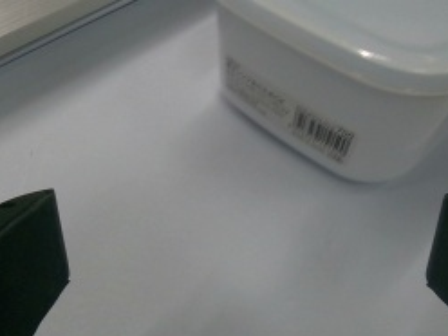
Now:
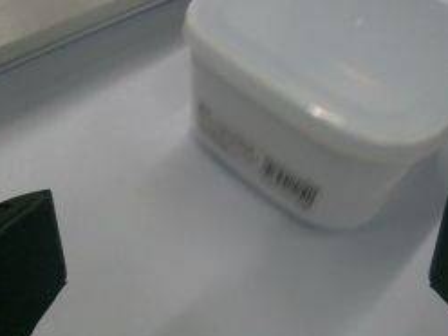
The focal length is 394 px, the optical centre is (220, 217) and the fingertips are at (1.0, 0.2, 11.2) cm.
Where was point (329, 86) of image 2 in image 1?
[362, 23]
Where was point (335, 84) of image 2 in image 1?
[367, 18]
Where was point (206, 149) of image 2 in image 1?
[236, 108]
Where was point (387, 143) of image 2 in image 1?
[427, 73]
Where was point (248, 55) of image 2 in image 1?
out of view
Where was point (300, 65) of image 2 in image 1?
[330, 2]
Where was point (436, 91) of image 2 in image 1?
out of view
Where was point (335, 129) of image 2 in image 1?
[368, 64]
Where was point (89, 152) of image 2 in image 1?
[113, 124]
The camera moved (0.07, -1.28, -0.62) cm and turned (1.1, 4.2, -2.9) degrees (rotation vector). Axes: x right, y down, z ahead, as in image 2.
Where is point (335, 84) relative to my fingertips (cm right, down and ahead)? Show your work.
In image 1: (367, 18)
Lens distortion: small
Without the rotation = (367, 18) rotated by (-1.1, -4.2, 2.9) degrees = (343, 39)
Parallax in y = 39 - 84 = -45 px
Pixels from centre = 39 - 217 = -178 px
Depth = (focal length * move down - pixels from centre * move ahead) / parallax = (394 * (-1.28) - (-178) * (-0.62)) / (-45) = (-504.32 - 110.36) / (-45) = -614.68 / (-45) = 13.7 cm
Right of the camera = (x - centre x) * depth / focal length = (335 - 220) * 13.7 / 394 = 4.0 cm
Down from the camera = (y - centre y) * depth / focal length = (84 - 217) * 13.7 / 394 = -4.6 cm
Offset = (right, down, depth) - fingertips = (4.0, -4.6, 13.7) - (1.0, 0.2, 11.2) = (3.0, -4.8, 2.5) cm
Between the fingers? no
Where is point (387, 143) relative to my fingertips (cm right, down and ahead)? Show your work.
In image 1: (427, 73)
Lens distortion: small
Without the rotation = (427, 73) rotated by (-1.1, -4.2, 2.9) degrees = (397, 96)
Parallax in y = 96 - 143 = -47 px
Pixels from centre = 96 - 217 = -121 px
Depth = (focal length * move down - pixels from centre * move ahead) / parallax = (394 * (-1.28) - (-121) * (-0.62)) / (-47) = (-504.32 - 75.02) / (-47) = -579.34 / (-47) = 12.3 cm
Right of the camera = (x - centre x) * depth / focal length = (387 - 220) * 12.3 / 394 = 5.2 cm
Down from the camera = (y - centre y) * depth / focal length = (143 - 217) * 12.3 / 394 = -2.3 cm
Offset = (right, down, depth) - fingertips = (5.2, -2.3, 12.3) - (1.0, 0.2, 11.2) = (4.2, -2.5, 1.1) cm
Between the fingers? no
